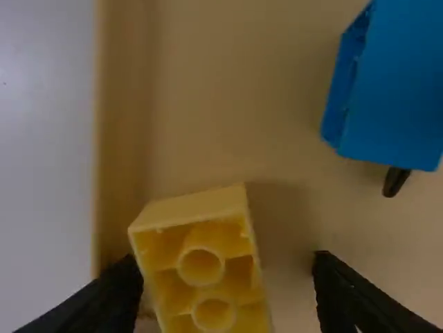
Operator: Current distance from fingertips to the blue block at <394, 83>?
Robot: 74 millimetres
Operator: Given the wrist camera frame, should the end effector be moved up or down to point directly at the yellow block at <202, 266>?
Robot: up
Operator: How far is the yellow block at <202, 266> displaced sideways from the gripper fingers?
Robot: left by 8 millimetres
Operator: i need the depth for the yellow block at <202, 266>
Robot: 78 millimetres
